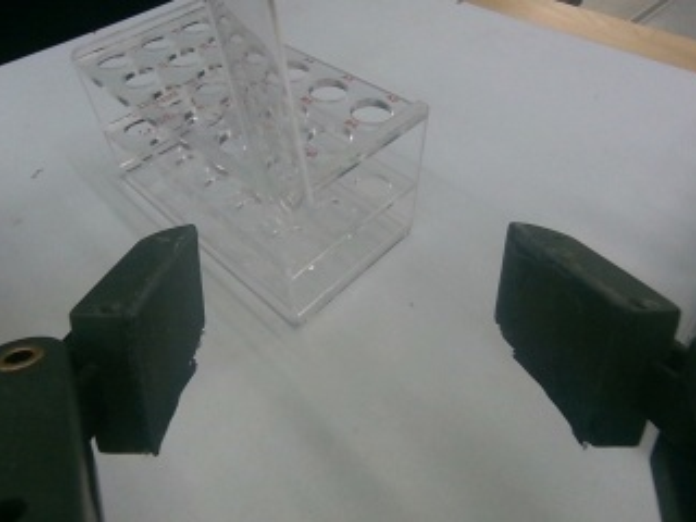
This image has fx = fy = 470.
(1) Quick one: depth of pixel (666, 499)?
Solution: approximately 2.7 in
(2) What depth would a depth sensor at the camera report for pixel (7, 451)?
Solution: approximately 2.0 in
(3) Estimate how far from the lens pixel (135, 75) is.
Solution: approximately 8.4 in
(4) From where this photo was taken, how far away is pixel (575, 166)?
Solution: approximately 10.9 in
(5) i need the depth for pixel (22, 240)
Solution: approximately 9.3 in
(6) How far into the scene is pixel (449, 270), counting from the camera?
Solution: approximately 8.9 in
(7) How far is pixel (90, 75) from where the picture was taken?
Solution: approximately 8.3 in
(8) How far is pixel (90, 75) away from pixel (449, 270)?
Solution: approximately 7.5 in
